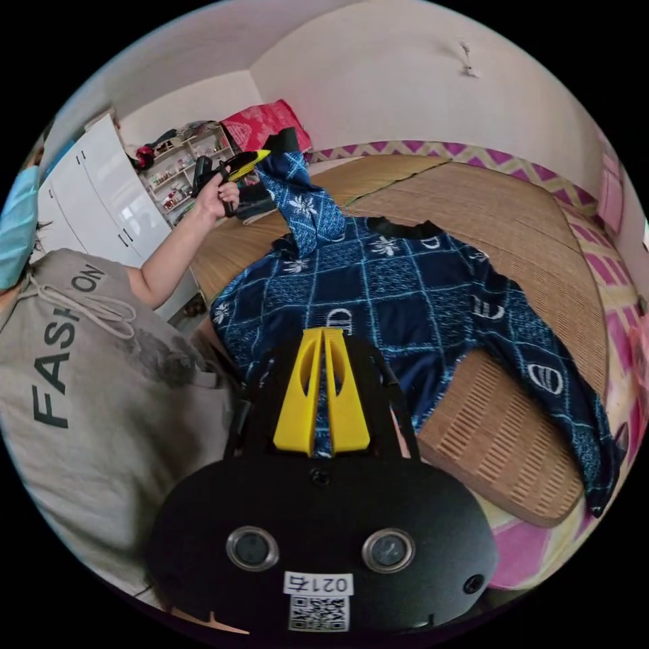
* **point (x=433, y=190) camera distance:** 815 mm
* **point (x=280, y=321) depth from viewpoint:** 503 mm
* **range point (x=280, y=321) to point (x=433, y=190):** 1122 mm
